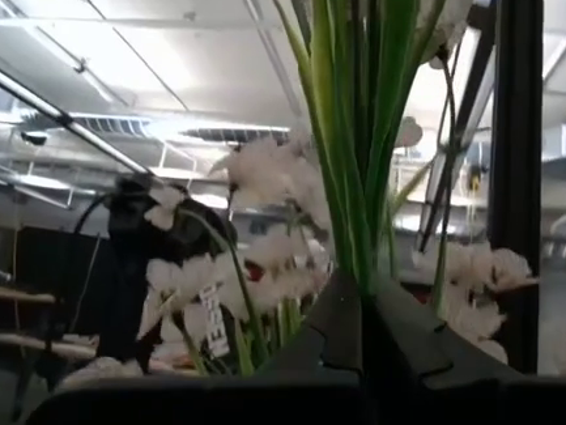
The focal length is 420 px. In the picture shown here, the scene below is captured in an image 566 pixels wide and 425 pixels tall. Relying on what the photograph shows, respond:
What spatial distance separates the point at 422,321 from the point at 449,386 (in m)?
0.021

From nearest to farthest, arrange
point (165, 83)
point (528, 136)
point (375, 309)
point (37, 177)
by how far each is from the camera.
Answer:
point (375, 309) → point (528, 136) → point (165, 83) → point (37, 177)

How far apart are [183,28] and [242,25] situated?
0.417 metres

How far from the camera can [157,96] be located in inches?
145.96

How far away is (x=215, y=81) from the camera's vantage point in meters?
3.391

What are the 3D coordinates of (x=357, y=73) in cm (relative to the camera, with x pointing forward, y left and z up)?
(9.7, -1.7, 3.2)

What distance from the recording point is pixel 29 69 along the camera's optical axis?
3601 millimetres

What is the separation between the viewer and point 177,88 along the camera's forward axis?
356.7cm

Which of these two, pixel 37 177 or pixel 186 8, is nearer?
pixel 186 8

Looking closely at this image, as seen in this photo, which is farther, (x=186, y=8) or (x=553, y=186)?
(x=553, y=186)

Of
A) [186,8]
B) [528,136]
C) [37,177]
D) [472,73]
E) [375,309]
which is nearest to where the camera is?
[375,309]

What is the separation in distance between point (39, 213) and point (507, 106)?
191.23 inches

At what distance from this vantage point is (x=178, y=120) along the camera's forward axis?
3791 millimetres

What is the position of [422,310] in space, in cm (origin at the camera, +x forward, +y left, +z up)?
(7.8, -2.7, -1.9)

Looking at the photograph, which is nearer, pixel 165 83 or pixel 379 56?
pixel 379 56

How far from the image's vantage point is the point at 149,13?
2.889 meters

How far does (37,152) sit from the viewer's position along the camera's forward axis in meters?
4.387

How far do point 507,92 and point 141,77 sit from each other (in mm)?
3519

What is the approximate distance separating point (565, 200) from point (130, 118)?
13.281 ft

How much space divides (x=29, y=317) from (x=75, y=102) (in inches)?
71.47

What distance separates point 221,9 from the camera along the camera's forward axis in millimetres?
2743

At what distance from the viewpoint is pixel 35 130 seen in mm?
4045

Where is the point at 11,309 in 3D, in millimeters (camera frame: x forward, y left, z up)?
(3313, 1975, -712)
